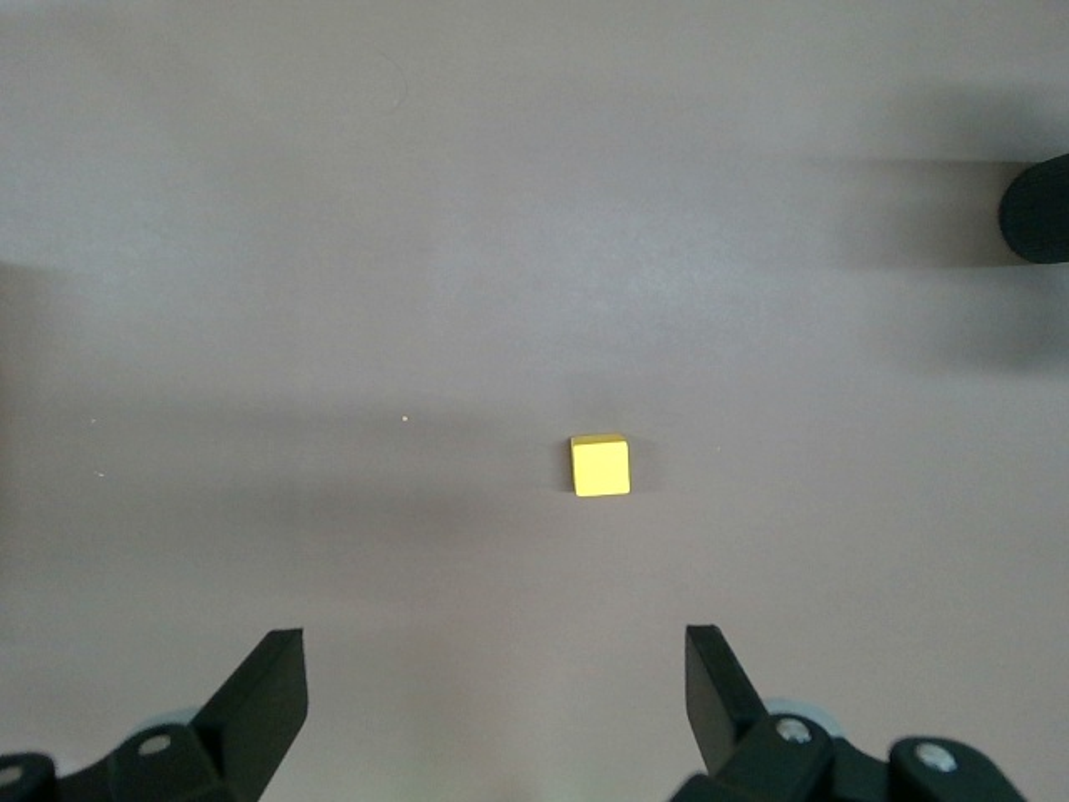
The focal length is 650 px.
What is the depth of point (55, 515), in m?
0.654
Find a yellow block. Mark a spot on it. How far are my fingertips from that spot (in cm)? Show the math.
Where the fingertips would meet: at (496, 638), depth ≈ 16.4 cm
Yellow block: at (600, 466), depth ≈ 59.5 cm
Forward = object depth − fingertip depth = 59.5 − 16.4 = 43.1 cm
Right of the fingertips ≈ 6.8 cm
Down from the fingertips ≈ -0.2 cm
Straight-line distance = √(forward² + right² + down²) = √(43.1² + 6.8² + (-0.2)²) = 43.6 cm
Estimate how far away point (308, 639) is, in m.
0.669
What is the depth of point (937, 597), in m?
0.659
